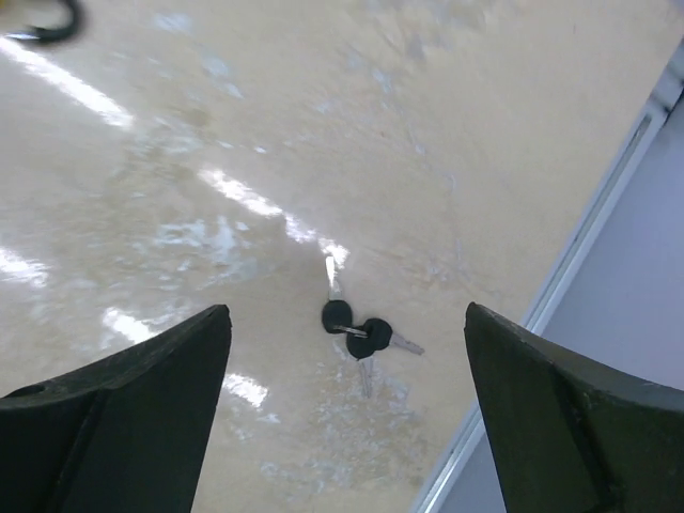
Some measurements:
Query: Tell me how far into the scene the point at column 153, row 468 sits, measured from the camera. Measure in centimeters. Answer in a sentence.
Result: The point at column 153, row 468 is at a depth of 9.1cm.
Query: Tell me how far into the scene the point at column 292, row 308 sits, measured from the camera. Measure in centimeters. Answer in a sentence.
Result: The point at column 292, row 308 is at a depth of 29.7cm.
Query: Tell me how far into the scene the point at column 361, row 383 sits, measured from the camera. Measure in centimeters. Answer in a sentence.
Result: The point at column 361, row 383 is at a depth of 31.1cm.
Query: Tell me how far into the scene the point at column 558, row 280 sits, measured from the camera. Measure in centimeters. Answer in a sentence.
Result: The point at column 558, row 280 is at a depth of 35.4cm.
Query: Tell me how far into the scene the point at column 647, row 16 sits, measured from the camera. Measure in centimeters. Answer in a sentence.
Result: The point at column 647, row 16 is at a depth of 33.8cm.
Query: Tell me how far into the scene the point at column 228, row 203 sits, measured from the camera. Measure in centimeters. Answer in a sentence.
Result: The point at column 228, row 203 is at a depth of 28.3cm.
